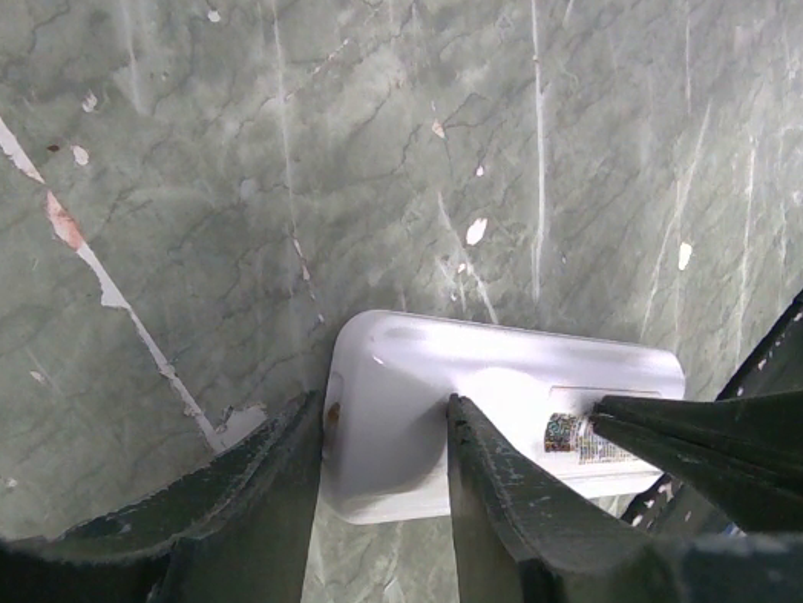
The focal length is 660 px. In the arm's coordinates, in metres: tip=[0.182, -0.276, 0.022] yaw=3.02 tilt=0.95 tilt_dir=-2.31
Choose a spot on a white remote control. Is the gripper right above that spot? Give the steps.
White remote control: pixel (512, 395)
Spot straight below the gripper: (382, 407)
Error right in the image ≈ 0.033 m
Error up in the image ≈ -0.001 m
Image right, in the arm's axes = (cos(yaw), sin(yaw)) = (cos(3.02), sin(3.02)) = (-0.993, 0.121)
Image up, in the arm's axes = (-sin(yaw), cos(yaw)) = (-0.121, -0.993)
Move = error right × image right + error up × image up = 0.033 × (-0.993, 0.121) + (-0.001) × (-0.121, -0.993) = (-0.033, 0.005) m
Target = tip + move = (0.182, -0.276) + (-0.033, 0.005) = (0.149, -0.271) m
Length of the move = √((-0.033)² + 0.005²) = 0.033 m
Lined up (within 0.02 m)? 0.033 ≥ 0.02, so no
